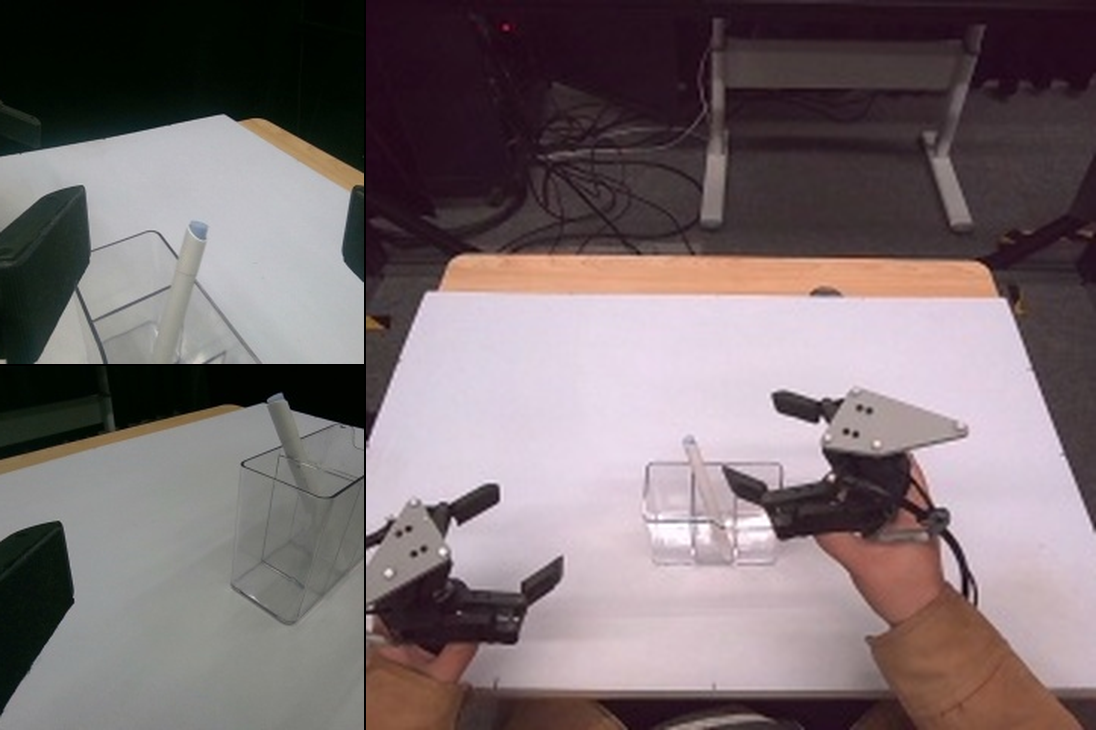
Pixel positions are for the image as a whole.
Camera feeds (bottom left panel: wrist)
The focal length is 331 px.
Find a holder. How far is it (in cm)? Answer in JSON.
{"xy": [310, 539], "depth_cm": 19.2}
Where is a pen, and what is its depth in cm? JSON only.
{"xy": [290, 438], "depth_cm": 21.9}
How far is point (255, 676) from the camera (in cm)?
20.2
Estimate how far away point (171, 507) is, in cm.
36.2
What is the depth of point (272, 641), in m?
0.224
